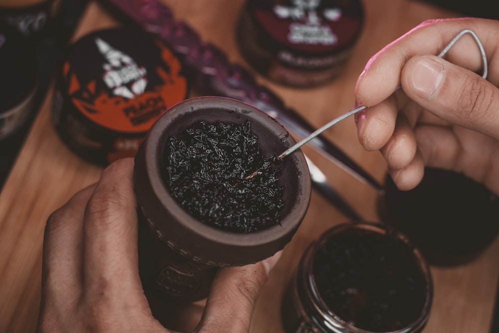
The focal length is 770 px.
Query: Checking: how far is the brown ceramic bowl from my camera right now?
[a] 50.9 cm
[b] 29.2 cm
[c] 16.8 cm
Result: b
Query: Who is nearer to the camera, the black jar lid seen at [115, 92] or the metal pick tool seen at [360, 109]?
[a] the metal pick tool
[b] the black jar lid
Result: a
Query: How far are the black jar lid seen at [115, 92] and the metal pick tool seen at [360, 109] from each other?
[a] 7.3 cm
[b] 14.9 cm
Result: b
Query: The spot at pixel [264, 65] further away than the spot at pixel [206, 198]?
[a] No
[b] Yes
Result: b
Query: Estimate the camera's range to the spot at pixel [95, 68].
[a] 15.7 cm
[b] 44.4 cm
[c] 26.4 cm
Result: b
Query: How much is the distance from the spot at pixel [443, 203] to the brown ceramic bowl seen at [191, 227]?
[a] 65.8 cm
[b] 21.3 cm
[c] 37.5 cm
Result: b
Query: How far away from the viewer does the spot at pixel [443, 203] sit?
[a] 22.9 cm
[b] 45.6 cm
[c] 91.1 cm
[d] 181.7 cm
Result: b
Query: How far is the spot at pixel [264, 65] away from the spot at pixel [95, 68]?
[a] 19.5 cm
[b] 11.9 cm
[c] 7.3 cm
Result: b
